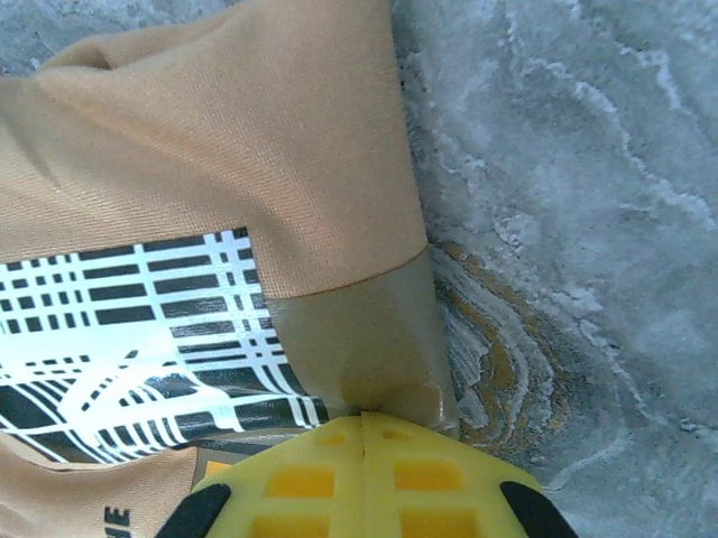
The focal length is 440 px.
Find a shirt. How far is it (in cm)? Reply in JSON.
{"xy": [359, 336], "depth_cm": 7.7}
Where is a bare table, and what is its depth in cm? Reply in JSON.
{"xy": [561, 224], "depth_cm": 6.8}
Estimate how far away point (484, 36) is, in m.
0.063
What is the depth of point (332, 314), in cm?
7.6
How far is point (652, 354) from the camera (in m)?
0.070
